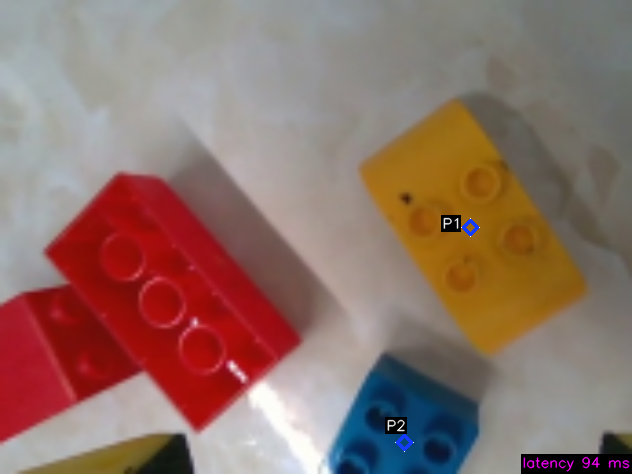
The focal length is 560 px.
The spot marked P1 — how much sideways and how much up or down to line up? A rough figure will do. right 2 cm, then up 2 cm
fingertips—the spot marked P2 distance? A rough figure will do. roughly 5 cm
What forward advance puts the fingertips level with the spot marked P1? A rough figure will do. roughly 5 cm
